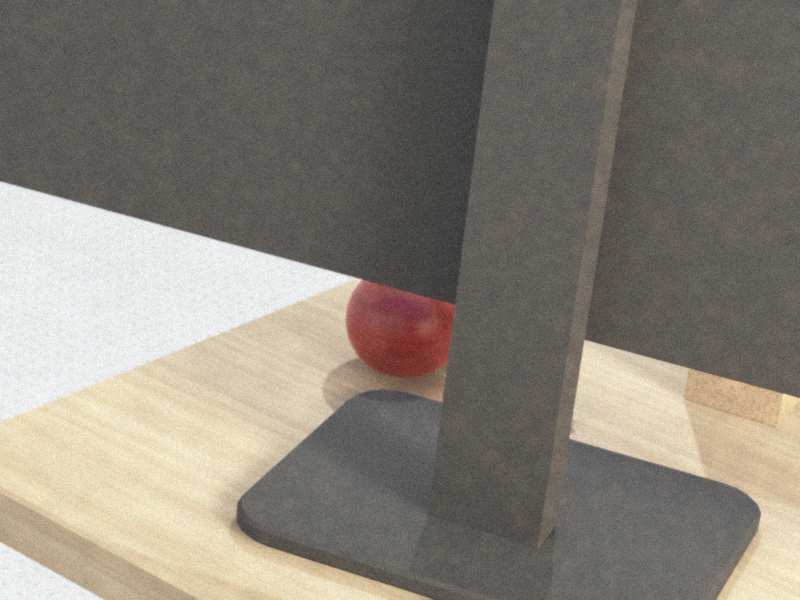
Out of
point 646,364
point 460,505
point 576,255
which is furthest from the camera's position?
point 646,364

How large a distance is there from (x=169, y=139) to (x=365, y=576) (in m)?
0.229

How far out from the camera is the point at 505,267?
98.6 centimetres

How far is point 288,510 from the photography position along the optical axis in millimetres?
1036

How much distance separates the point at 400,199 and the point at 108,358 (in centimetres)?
157.8

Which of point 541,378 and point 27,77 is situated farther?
point 27,77

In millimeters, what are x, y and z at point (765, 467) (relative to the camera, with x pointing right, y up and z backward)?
(188, -86, -1150)

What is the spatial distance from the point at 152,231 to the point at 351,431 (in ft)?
6.024

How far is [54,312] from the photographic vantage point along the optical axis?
104.76 inches

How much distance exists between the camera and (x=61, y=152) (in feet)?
3.580

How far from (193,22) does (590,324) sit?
231 millimetres

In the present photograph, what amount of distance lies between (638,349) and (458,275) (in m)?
0.090

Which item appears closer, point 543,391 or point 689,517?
point 543,391

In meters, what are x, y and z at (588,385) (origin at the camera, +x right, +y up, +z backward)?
(0.103, -0.047, -1.217)

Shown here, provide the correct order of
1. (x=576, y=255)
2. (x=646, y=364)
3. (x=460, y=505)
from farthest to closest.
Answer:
1. (x=646, y=364)
2. (x=460, y=505)
3. (x=576, y=255)

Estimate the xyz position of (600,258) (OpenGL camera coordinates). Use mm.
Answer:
(89, 18, -996)

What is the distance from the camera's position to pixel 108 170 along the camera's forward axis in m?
1.084

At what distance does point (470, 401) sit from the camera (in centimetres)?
101.6

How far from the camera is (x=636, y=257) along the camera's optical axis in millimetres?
989

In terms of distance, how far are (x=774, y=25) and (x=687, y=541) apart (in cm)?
25.8

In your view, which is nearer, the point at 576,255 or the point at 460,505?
the point at 576,255

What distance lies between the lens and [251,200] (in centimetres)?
105.8

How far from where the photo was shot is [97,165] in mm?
1086
